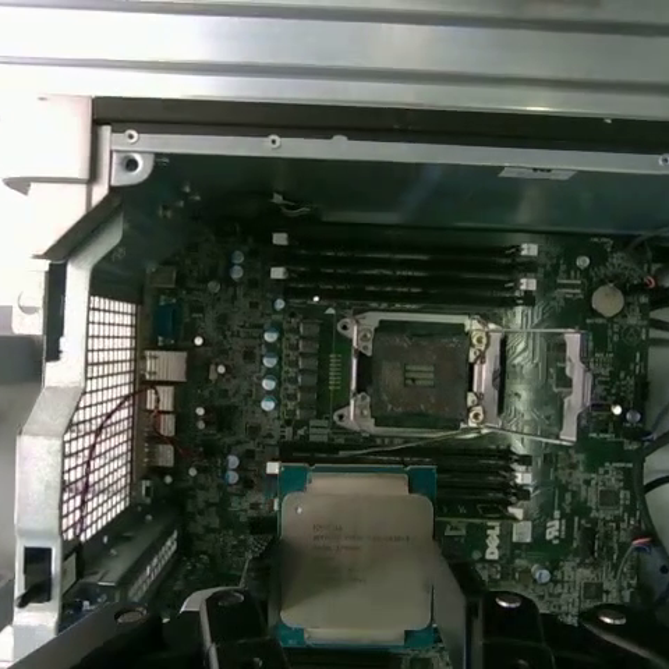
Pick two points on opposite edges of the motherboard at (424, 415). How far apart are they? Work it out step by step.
Actual span ≈ 29.9 cm
Edge pixels: (147, 405), (643, 423)
Apparent span = √((643 - 147)² + (423 - 405)²) = 496 px
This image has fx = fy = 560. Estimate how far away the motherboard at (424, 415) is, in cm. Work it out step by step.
Depth = focal length · actual span / apparent span = 560 · 29.9 / 496 = 33.8 cm
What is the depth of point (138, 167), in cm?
19.4
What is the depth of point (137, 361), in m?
0.31
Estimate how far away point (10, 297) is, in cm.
36.3
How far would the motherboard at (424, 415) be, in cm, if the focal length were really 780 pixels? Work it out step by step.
Depth = focal length · actual span / apparent span = 780 · 29.9 / 496 = 47.0 cm
